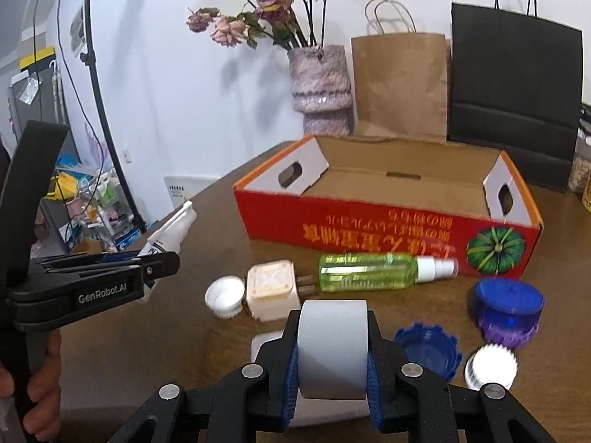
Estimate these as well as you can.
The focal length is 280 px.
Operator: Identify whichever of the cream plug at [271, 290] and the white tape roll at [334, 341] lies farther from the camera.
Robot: The cream plug
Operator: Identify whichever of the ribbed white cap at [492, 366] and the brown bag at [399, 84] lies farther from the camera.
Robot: The brown bag
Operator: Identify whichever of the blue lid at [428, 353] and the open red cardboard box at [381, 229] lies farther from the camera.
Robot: The open red cardboard box
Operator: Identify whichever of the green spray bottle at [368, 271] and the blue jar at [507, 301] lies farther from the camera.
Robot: The green spray bottle
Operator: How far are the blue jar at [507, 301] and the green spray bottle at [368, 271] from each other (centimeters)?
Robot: 12.2 cm
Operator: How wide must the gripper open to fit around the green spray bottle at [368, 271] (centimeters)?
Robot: 3.3 cm
